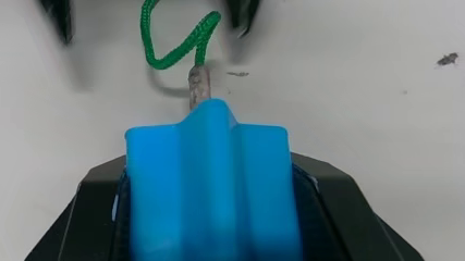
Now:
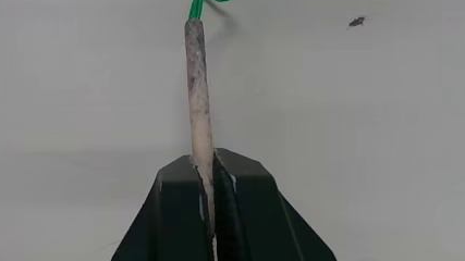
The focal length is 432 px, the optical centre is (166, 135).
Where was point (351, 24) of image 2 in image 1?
[439, 62]
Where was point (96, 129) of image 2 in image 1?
hidden
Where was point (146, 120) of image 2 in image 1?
hidden
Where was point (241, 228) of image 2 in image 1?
on the gripper
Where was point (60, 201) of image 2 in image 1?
out of view
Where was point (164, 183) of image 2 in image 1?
on the gripper
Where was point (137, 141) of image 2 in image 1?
hidden
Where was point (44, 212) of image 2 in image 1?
out of view
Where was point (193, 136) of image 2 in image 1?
hidden
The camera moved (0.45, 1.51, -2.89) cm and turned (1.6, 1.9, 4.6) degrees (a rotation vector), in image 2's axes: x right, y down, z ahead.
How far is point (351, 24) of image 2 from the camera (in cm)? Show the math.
Match in image 1: (439, 62)
Lens distortion: small
With the camera's turn undone = (439, 62) rotated by (-1.6, -1.9, -4.6) degrees = (412, 55)
Parallax in x = 412 - 351 = 61 px
Pixels from centre = 412 - 166 = 246 px
Depth = (focal length · move right - pixels from centre · move ahead) / parallax = (432 · 0.45 - 246 · (-2.89)) / 61 = (194.4 - (-710.94)) / 61 = 905.34 / 61 = 14.8 cm
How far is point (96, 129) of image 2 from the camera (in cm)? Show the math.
Match in image 1: hidden, so can't triangulate
Depth by eye ≈ 12.8 cm
